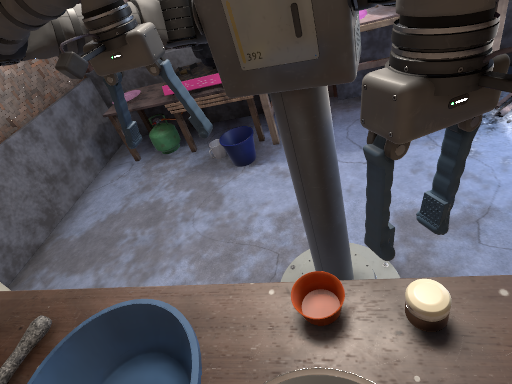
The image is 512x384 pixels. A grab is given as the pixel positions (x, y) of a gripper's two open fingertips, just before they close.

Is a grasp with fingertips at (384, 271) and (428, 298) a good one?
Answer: No

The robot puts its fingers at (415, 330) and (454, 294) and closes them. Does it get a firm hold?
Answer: Yes

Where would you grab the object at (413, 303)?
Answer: [[397, 298], [458, 313]]

